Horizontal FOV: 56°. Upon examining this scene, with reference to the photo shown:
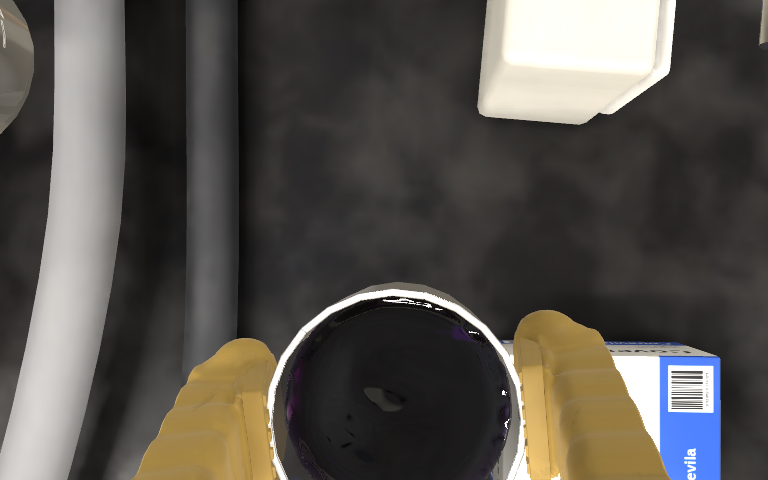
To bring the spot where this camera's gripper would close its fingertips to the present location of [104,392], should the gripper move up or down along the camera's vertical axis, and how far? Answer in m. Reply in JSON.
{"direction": "down", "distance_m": 0.037}

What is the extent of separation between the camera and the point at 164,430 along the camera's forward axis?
0.585ft

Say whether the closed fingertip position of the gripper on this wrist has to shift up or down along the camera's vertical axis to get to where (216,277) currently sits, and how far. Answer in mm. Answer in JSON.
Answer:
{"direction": "up", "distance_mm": 29}

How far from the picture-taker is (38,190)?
404 mm

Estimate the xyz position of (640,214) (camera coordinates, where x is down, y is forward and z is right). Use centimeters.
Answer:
(-1.4, 38.9, 13.9)

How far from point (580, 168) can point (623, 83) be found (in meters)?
0.100

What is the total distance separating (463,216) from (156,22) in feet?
0.664

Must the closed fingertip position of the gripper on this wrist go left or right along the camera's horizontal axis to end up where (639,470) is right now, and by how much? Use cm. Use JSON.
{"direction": "right", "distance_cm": 4.3}

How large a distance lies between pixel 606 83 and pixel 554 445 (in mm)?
166

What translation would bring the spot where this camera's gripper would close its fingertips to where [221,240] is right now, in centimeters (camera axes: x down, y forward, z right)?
(-4.8, 14.2, -8.8)

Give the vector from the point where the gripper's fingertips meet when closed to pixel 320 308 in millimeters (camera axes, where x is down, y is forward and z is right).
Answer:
(-10, 167, -39)

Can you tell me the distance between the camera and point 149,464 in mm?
159

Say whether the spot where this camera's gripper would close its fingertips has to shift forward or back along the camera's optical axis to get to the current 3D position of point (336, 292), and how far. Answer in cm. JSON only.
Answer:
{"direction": "forward", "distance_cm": 16.7}

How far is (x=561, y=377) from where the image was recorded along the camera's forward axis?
0.611ft

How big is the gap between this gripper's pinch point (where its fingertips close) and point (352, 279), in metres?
0.170

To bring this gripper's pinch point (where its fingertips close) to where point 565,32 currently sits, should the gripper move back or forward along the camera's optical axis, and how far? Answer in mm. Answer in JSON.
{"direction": "forward", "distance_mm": 49}

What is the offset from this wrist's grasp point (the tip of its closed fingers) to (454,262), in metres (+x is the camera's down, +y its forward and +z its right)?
(-0.036, 0.164, 0.034)

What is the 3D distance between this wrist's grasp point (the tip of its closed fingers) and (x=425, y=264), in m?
0.169

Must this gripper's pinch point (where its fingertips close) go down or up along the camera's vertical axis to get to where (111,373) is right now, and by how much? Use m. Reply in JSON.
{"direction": "down", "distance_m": 0.026}

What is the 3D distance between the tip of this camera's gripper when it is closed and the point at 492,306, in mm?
172
